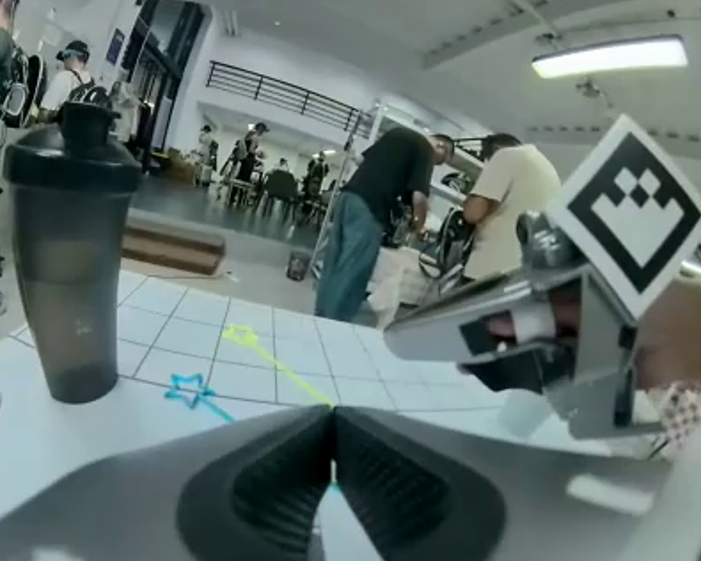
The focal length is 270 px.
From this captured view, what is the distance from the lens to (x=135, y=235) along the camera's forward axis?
2025mm

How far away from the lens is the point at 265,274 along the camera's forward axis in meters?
2.587

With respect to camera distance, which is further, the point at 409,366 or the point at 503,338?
the point at 409,366

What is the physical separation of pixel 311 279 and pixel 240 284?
2.876ft

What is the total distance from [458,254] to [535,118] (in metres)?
3.097

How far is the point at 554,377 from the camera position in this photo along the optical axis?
13.6cm

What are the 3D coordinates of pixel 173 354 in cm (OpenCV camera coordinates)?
(-18.5, 7.9, 24.2)

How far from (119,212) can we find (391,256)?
4.640ft

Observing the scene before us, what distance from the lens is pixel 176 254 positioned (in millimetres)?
2073

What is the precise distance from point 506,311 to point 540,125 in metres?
4.320

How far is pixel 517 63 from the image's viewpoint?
197.1cm

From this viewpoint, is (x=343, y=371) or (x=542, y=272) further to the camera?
(x=343, y=371)

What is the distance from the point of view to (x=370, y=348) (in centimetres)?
40.4

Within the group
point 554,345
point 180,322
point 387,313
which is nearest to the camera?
point 554,345

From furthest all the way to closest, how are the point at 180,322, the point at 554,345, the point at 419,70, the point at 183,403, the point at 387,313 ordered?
the point at 419,70 → the point at 387,313 → the point at 180,322 → the point at 183,403 → the point at 554,345

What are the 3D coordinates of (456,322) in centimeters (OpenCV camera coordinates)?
(6.0, 2.4, 14.7)

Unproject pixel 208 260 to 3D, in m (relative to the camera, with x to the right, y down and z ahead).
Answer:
(-1.276, -0.181, 2.209)

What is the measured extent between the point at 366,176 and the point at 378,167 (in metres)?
0.089

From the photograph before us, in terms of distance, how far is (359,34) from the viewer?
2246 mm

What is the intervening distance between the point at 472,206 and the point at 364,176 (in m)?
0.646

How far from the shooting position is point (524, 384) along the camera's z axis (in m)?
0.177

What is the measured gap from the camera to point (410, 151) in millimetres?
1471

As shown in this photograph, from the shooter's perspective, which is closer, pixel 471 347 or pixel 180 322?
pixel 471 347
